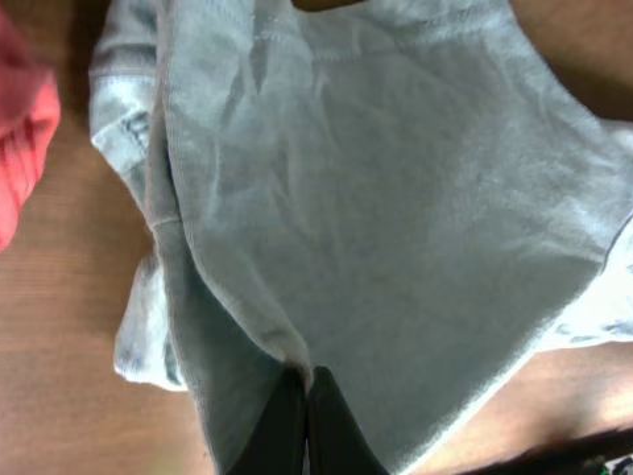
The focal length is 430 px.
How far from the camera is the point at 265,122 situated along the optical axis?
17.1 centimetres

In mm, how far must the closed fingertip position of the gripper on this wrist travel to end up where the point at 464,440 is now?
376

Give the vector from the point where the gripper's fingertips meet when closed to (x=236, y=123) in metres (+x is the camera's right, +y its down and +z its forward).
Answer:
(-0.028, -0.078, 0.069)

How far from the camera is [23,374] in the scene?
0.617ft

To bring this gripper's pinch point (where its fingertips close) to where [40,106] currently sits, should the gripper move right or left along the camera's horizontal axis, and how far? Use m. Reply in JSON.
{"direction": "left", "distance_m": 0.069}

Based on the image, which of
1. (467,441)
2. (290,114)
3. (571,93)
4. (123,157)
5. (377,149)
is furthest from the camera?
(467,441)

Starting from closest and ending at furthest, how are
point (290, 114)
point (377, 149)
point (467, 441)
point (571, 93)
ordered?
point (290, 114), point (377, 149), point (571, 93), point (467, 441)

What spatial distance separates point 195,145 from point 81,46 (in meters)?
0.05

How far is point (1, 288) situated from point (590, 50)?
287 mm

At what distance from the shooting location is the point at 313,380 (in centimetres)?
8.4

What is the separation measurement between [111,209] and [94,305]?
0.05 meters

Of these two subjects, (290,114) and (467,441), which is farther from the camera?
(467,441)

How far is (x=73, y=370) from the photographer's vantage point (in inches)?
7.75

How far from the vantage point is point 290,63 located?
0.17 m

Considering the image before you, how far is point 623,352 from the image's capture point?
1.442 ft

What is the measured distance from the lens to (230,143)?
164 millimetres

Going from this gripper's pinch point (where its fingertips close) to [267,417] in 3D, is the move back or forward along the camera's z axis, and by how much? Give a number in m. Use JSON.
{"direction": "back", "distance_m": 0.025}

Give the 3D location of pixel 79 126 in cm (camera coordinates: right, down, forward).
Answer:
(-8.1, -3.8, 14.5)

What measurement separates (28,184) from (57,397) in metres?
0.13

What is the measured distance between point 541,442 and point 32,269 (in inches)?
21.30

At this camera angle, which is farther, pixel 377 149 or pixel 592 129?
pixel 592 129

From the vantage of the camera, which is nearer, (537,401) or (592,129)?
(592,129)

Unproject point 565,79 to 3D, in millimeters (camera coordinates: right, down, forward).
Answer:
(126, -80, 217)

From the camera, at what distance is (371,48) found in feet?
0.58

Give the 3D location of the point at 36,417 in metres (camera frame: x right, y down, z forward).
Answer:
(-0.136, 0.087, 0.203)

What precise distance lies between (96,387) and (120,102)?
0.466 feet

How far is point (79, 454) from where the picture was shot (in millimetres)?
227
